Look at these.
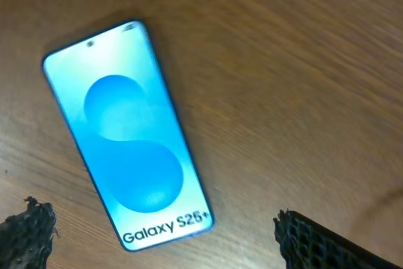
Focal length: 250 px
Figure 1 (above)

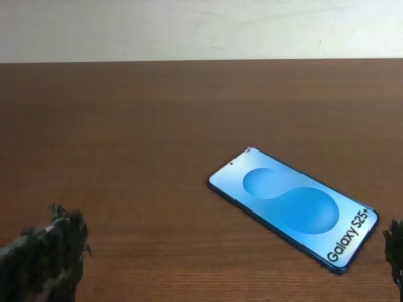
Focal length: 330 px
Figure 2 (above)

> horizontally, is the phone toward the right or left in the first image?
left
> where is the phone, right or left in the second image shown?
right
